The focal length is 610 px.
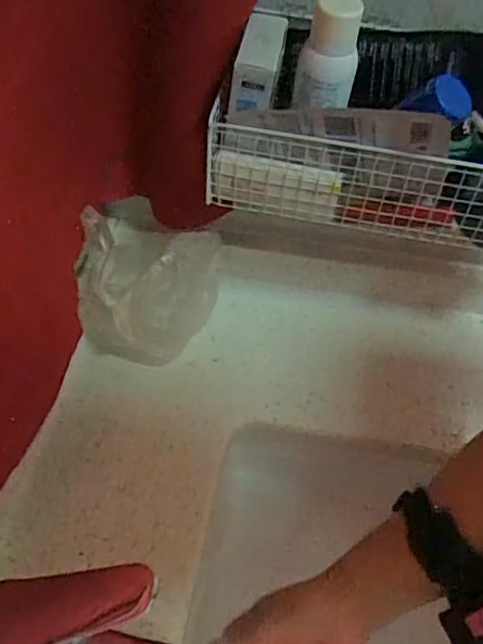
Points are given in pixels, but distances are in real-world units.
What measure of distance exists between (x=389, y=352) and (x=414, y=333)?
0.130 feet

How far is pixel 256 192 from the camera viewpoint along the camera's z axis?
1.571 ft

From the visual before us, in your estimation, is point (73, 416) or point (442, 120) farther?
point (73, 416)

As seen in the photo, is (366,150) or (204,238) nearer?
(366,150)

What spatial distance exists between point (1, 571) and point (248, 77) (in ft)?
1.395

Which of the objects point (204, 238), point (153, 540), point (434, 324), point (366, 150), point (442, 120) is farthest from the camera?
point (434, 324)

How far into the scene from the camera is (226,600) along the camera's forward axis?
610 mm

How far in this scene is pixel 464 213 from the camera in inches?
18.08

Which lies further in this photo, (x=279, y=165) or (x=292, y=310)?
(x=292, y=310)

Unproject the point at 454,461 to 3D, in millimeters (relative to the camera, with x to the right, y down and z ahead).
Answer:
(150, 97, 441)

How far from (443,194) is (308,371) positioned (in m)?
0.243

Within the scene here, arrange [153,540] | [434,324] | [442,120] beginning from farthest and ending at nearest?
[434,324] → [153,540] → [442,120]

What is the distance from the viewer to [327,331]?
65.6 cm

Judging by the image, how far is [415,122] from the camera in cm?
39.1

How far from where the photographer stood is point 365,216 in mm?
480

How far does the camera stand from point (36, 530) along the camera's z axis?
528mm

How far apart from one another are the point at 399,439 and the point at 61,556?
0.312 metres

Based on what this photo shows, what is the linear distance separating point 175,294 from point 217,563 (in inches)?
10.61

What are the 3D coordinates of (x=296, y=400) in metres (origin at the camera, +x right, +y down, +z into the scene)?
(0.054, 0.075, 0.608)

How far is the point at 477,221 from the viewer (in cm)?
46.2

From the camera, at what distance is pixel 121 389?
603 mm

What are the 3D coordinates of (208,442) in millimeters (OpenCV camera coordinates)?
(-30, 109, 575)

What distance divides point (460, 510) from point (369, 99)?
320 mm
